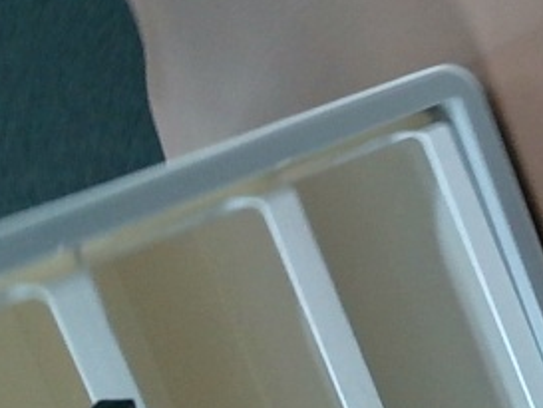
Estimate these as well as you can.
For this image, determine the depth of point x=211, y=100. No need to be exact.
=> Close to 54 cm.
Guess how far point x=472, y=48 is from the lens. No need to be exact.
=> Estimated at 28 cm.
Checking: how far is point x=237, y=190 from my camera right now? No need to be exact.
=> About 25 cm from the camera.
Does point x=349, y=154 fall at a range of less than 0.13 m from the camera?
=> no
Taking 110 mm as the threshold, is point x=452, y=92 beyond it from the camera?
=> yes
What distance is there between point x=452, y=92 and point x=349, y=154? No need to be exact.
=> roughly 5 cm
